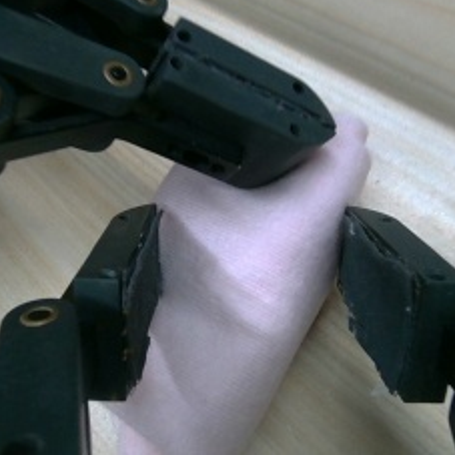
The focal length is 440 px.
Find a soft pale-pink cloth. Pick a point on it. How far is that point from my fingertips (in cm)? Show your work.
Where the fingertips would meet: at (248, 239), depth ≈ 11.2 cm
Soft pale-pink cloth: at (247, 239), depth ≈ 8.6 cm
Ahead = object depth - fingertip depth = 8.6 - 11.2 = -2.6 cm
Right of the fingertips ≈ -0.2 cm
Down from the fingertips ≈ -0.2 cm
Straight-line distance = √(ahead² + right² + down²) = √((-2.6)² + (-0.2)² + (-0.2)²) = 2.6 cm
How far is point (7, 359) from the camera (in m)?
0.055
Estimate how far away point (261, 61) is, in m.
0.092
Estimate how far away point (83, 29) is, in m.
0.090
